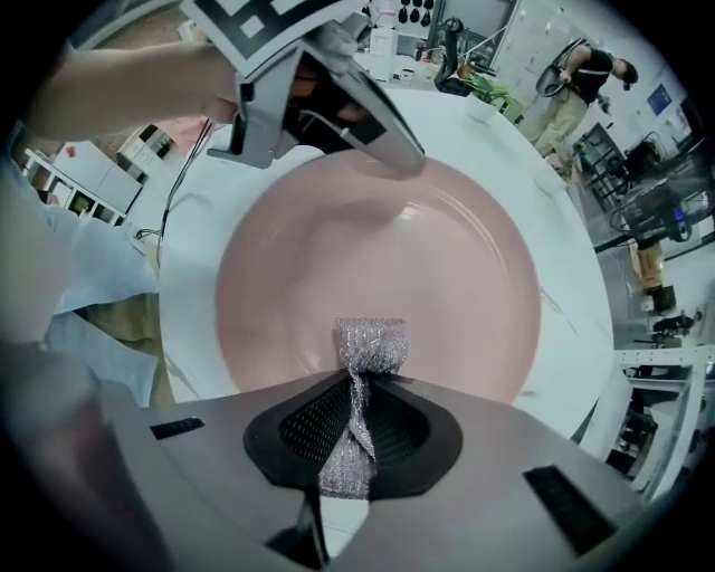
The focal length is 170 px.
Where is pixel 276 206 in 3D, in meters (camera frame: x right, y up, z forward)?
(-0.067, 0.067, 0.121)

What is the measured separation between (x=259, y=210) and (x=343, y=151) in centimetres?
8.6

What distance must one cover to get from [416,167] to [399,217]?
4.7 centimetres

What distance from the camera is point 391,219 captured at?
5.66 inches

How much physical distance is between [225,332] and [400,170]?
187 millimetres

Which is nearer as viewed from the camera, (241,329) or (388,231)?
(241,329)

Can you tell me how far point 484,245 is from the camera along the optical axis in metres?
0.13

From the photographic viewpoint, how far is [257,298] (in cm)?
12.0

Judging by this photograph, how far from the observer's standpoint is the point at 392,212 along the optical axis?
145 millimetres

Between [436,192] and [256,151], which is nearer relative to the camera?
[256,151]

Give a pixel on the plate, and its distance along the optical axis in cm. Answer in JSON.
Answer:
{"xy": [426, 269], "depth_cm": 13.5}

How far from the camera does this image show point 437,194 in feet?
0.45

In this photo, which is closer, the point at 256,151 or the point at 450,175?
the point at 256,151

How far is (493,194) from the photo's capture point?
0.529 ft

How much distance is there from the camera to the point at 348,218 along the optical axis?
0.14 metres

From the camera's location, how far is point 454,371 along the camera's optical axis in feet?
0.38

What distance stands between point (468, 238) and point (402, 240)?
2.53 inches

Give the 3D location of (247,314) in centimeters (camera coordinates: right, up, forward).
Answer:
(-8.5, -2.0, 11.5)
